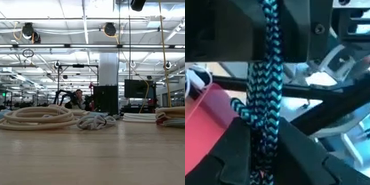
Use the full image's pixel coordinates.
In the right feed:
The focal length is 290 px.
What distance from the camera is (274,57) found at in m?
0.09

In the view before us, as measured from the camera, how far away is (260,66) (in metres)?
0.10

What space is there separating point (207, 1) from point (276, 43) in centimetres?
5.8

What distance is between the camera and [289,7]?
9.4cm

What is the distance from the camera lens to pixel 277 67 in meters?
0.09

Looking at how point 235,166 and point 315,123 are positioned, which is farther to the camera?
point 315,123

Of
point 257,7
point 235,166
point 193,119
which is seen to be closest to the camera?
point 235,166

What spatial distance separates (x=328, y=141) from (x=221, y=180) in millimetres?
2321

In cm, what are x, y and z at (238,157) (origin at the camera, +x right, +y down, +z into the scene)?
(-1.0, 1.6, 7.3)

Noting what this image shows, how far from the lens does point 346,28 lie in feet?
0.59

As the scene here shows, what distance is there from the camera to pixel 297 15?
0.09 meters

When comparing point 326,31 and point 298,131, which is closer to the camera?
point 298,131

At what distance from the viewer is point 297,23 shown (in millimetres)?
91

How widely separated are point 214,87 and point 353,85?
0.26 metres

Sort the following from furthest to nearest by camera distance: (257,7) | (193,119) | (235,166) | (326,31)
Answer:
1. (193,119)
2. (326,31)
3. (257,7)
4. (235,166)

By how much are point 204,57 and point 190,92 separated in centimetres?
42.2

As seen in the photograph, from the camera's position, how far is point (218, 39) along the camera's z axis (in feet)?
0.38

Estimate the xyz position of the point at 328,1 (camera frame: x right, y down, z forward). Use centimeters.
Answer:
(2.5, -4.6, 14.7)

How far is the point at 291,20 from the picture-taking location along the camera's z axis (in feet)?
0.30

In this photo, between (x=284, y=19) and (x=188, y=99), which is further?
(x=188, y=99)

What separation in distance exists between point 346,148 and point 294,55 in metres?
2.28

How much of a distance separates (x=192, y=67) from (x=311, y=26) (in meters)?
0.40

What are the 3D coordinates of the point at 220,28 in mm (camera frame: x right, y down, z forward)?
(-22, -25, 110)
